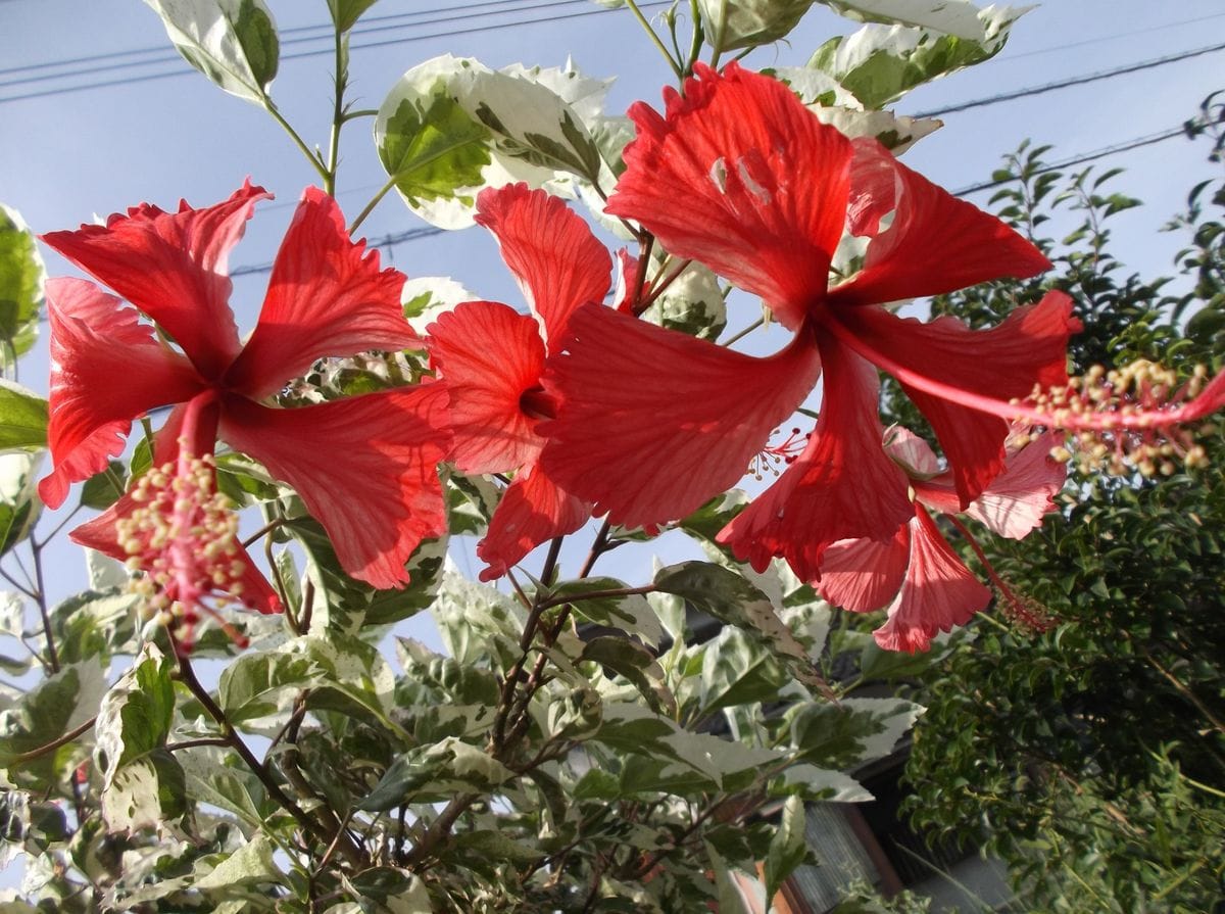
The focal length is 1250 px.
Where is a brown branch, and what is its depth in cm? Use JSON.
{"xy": [258, 765], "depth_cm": 34.0}
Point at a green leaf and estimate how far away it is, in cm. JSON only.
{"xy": [478, 136], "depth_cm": 36.4}
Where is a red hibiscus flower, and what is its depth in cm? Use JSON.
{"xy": [784, 256], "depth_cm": 28.2}
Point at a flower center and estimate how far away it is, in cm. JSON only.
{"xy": [1126, 418], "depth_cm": 26.0}
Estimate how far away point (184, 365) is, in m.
0.298
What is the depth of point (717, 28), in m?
0.325
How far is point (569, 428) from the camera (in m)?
0.267
